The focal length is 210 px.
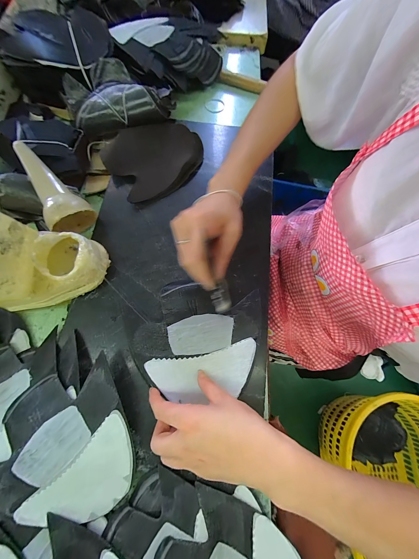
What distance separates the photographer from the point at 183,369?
287mm

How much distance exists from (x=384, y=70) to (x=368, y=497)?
0.373 metres

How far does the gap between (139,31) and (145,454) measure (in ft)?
2.426

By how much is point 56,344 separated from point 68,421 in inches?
4.05

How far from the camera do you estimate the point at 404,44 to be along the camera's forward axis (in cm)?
17.9

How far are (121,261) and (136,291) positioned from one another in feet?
0.185

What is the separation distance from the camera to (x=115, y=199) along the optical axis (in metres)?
0.374

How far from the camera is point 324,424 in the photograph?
2.950 ft

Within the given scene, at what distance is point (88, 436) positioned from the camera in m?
0.249

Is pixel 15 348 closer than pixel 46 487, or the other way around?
pixel 46 487

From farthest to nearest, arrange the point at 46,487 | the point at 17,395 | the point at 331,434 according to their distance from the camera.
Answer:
the point at 331,434, the point at 17,395, the point at 46,487

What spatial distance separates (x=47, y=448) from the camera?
246 millimetres

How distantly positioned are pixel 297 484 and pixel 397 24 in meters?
0.380

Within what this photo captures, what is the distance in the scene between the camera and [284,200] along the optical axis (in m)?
0.846

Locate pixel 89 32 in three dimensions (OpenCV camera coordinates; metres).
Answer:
(-0.227, -0.468, 0.404)

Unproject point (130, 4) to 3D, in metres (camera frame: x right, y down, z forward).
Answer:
(-0.189, -0.659, 0.511)

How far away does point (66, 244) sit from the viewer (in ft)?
1.030

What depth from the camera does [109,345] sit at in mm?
300

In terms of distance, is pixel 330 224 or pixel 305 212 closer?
pixel 330 224

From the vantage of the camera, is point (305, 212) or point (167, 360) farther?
point (305, 212)

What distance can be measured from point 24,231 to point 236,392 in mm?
359

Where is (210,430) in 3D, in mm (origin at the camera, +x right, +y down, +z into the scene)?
(1, 141, 199)

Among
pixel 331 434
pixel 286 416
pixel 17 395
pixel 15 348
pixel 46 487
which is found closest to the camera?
pixel 46 487
